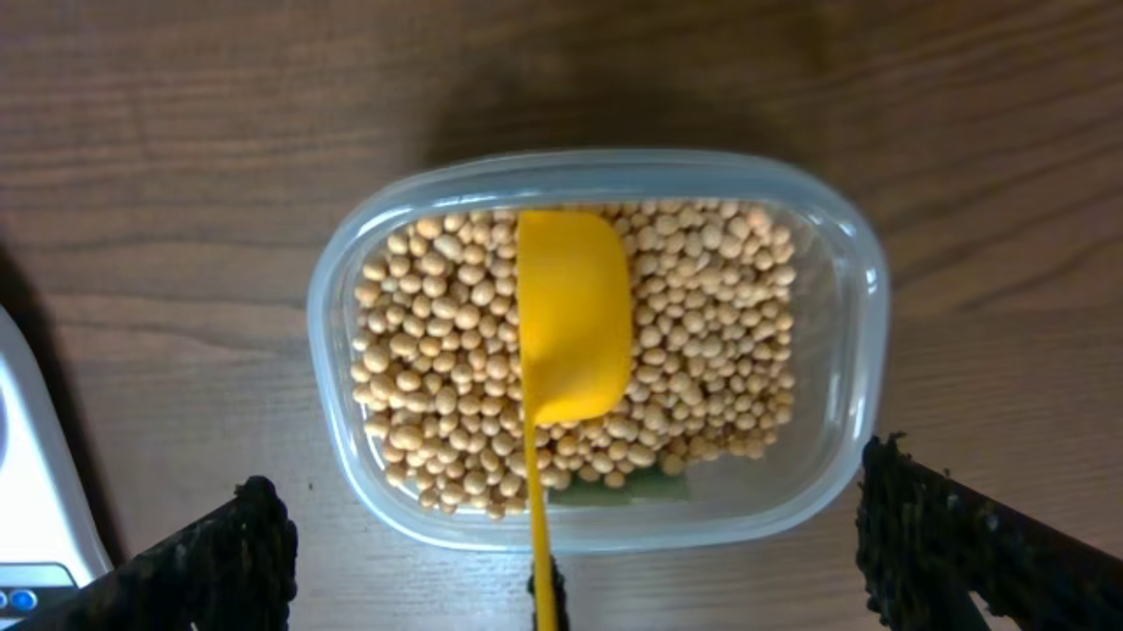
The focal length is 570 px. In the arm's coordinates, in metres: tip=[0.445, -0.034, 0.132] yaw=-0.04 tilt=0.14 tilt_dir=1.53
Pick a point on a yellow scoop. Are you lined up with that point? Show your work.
Yellow scoop: at (574, 298)
Going straight down, the gripper lands at: (557, 381)
Offset right in the picture ≈ 0.004 m
Offset up in the picture ≈ 0.020 m
Picture right, in the arm's axes = (cos(yaw), sin(yaw)) = (cos(-0.04), sin(-0.04)) = (0.999, -0.040)
Picture up, in the arm's axes = (-sin(yaw), cos(yaw)) = (0.040, 0.999)
Move = offset right · picture right + offset up · picture up = 0.004 · (0.999, -0.040) + 0.020 · (0.040, 0.999) = (0.005, 0.020) m
New position = tip + move = (0.445, -0.034) + (0.005, 0.020) = (0.450, -0.014) m
Distance to move = √(0.005² + 0.020²) = 0.021 m
Lined up (within 0.02 m)? 0.021 ≥ 0.02, so no
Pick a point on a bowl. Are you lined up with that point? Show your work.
Bowl: at (746, 498)
Going straight down, the gripper lands at: (557, 381)
Offset right in the picture ≈ 0.061 m
Offset up in the picture ≈ -0.049 m
Picture right, in the arm's axes = (cos(yaw), sin(yaw)) = (cos(-0.04), sin(-0.04)) = (0.999, -0.040)
Picture up, in the arm's axes = (-sin(yaw), cos(yaw)) = (0.040, 0.999)
Move = offset right · picture right + offset up · picture up = 0.061 · (0.999, -0.040) + (-0.049) · (0.040, 0.999) = (0.059, -0.051) m
New position = tip + move = (0.445, -0.034) + (0.059, -0.051) = (0.504, -0.085) m
Distance to move = √(0.059² + (-0.051)²) = 0.078 m
Lined up (within 0.02 m)? 0.078 ≥ 0.02, so no
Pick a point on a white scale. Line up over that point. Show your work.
White scale: at (53, 553)
Going straight down, the gripper lands at: (557, 381)
Offset right in the picture ≈ -0.224 m
Offset up in the picture ≈ -0.114 m
Picture right, in the arm's axes = (cos(yaw), sin(yaw)) = (cos(-0.04), sin(-0.04)) = (0.999, -0.040)
Picture up, in the arm's axes = (-sin(yaw), cos(yaw)) = (0.040, 0.999)
Move = offset right · picture right + offset up · picture up = -0.224 · (0.999, -0.040) + (-0.114) · (0.040, 0.999) = (-0.228, -0.105) m
New position = tip + move = (0.445, -0.034) + (-0.228, -0.105) = (0.217, -0.139) m
Distance to move = √((-0.228)² + (-0.105)²) = 0.251 m
Lined up before the move (within 0.02 m)? 0.251 ≥ 0.02, so no
